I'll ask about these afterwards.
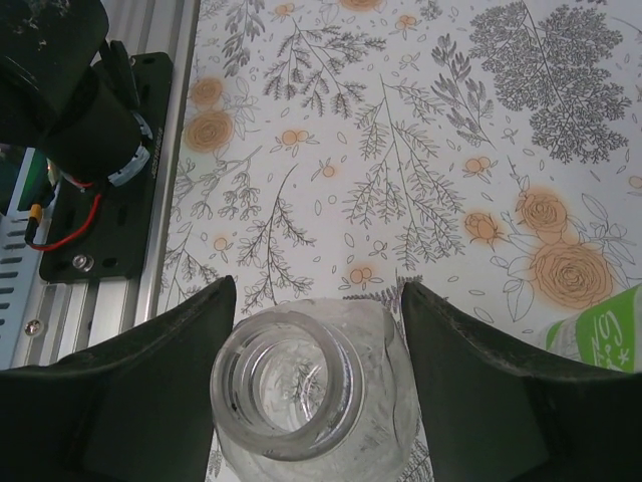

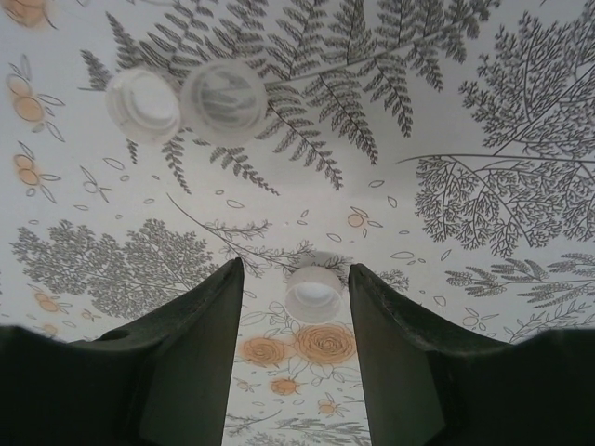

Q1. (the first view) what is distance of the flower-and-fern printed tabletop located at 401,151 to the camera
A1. 0.275 meters

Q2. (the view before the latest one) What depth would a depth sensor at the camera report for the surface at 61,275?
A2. 0.263 meters

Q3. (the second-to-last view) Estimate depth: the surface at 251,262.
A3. 0.258 meters

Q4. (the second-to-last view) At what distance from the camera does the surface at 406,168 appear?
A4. 0.270 meters

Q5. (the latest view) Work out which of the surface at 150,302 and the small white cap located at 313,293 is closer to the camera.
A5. The small white cap located at 313,293

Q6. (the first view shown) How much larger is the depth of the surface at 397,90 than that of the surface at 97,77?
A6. 0.055 meters

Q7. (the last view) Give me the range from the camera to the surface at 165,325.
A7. 0.081 meters

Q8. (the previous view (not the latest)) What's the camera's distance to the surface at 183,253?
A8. 0.267 meters

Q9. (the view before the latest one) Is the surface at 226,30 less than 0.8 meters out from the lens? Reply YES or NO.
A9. YES

